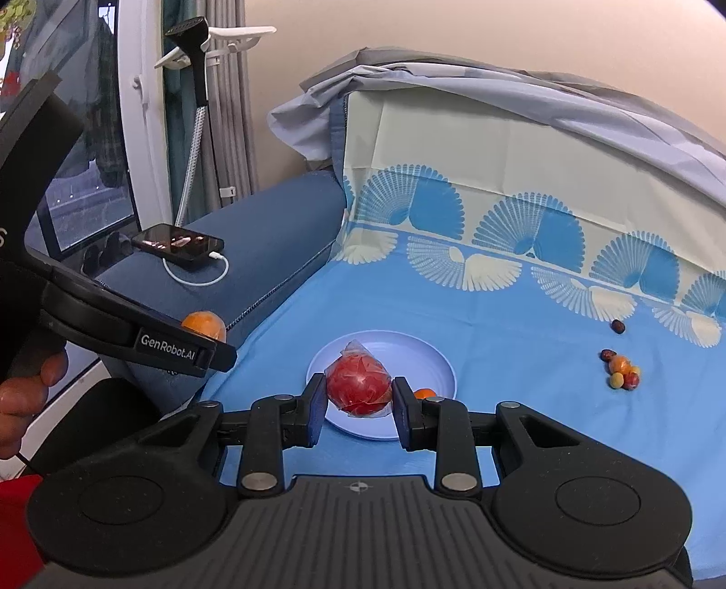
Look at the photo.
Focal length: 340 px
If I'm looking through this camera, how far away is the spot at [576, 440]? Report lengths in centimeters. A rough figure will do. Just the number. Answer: 7
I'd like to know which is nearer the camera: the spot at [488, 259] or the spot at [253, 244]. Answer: spot at [253, 244]
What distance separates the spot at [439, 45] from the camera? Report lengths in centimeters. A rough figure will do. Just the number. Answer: 72
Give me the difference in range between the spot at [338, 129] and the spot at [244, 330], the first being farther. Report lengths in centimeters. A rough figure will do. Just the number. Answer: 27
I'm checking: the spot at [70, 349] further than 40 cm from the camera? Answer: yes
